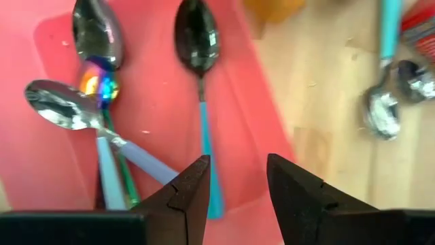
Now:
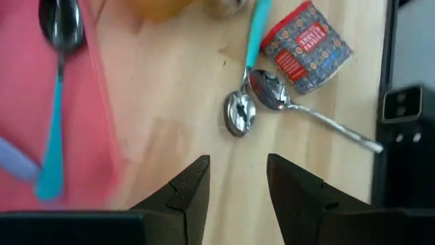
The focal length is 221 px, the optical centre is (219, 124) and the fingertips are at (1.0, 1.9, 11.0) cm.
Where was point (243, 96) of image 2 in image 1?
[383, 93]
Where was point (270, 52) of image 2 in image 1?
[409, 36]
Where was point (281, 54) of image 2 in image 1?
[429, 37]
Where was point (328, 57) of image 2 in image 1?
out of view
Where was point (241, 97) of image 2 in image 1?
[380, 95]
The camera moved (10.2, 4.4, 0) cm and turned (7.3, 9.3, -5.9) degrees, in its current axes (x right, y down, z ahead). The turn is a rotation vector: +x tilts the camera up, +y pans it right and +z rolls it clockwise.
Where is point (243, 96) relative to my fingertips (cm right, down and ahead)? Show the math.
Same point in image 1: (383, 93)
Lens distortion: small
With the camera's turn undone = (383, 93) rotated by (-7.3, -9.3, 5.9) degrees = (333, 137)
Shift in x = 333 − 243 = 90 px
Pixels from centre = 333 − 219 = 114 px
Depth = (focal length × move right − pixels from centre × move ahead) ÷ shift = (221 × 10.2 − 114 × 0) ÷ 90 = (2254.2 − 0) ÷ 90 = 2254.2 ÷ 90 = 25.0 cm
Right of the camera = (x − centre x) × depth ÷ focal length = (243 − 219) × 25.0 ÷ 221 = 2.7 cm
Down from the camera = (y − centre y) × depth ÷ focal length = (96 − 124) × 25.0 ÷ 221 = -3.2 cm
Offset = (right, down, depth) − fingertips = (2.7, -3.2, 25.0) − (1.0, 1.9, 11.0) = (1.7, -5.1, 14.0) cm
Between the fingers? no
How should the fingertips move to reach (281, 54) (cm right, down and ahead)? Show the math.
Same point in image 1: (429, 37)
Lens distortion: small
With the camera's turn undone = (429, 37) rotated by (-7.3, -9.3, 5.9) degrees = (369, 93)
Shift in x = 369 − 281 = 88 px
Pixels from centre = 369 − 219 = 150 px
Depth = (focal length × move right − pixels from centre × move ahead) ÷ shift = (221 × 10.2 − 150 × 0) ÷ 88 = (2254.2 − 0) ÷ 88 = 2254.2 ÷ 88 = 25.6 cm
Right of the camera = (x − centre x) × depth ÷ focal length = (281 − 219) × 25.6 ÷ 221 = 7.2 cm
Down from the camera = (y − centre y) × depth ÷ focal length = (54 − 124) × 25.6 ÷ 221 = -8.1 cm
Offset = (right, down, depth) − fingertips = (7.2, -8.1, 25.6) − (1.0, 1.9, 11.0) = (6.2, -10.0, 14.6) cm
Between the fingers? no
